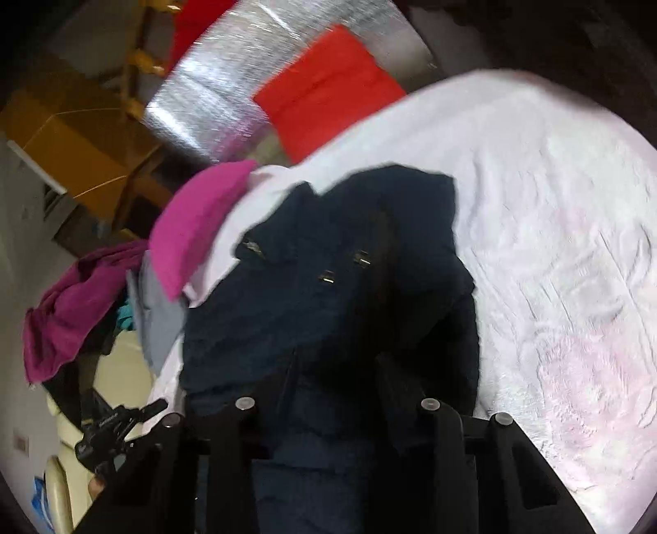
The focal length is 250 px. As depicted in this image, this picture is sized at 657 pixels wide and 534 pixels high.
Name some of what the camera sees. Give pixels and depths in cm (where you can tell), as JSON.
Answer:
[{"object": "magenta garment", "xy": [74, 304]}, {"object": "jacket", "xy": [329, 267], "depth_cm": 25.1}, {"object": "bedspread", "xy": [554, 247]}]

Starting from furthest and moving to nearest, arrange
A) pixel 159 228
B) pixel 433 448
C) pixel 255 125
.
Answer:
pixel 255 125
pixel 159 228
pixel 433 448

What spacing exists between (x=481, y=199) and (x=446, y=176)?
4.6 centimetres

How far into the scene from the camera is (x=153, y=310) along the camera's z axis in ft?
2.17

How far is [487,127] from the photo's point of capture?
23.8 cm

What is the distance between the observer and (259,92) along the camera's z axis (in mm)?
641

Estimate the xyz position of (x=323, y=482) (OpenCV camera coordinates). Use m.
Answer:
(-0.006, 0.150, 0.154)

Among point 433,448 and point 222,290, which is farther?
point 222,290

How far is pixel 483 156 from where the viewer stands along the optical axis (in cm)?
22.4

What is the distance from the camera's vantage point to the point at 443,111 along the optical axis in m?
0.32

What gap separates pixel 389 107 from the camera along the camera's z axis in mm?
455

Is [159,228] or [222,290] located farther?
[159,228]

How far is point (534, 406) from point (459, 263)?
11.1 centimetres

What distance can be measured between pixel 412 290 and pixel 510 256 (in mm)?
91

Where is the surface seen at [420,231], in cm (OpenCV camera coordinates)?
(6.9, -4.4, 18.3)

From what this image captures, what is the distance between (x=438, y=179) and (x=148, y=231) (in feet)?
3.81

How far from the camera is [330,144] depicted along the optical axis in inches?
20.70

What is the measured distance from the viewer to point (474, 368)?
0.13 m
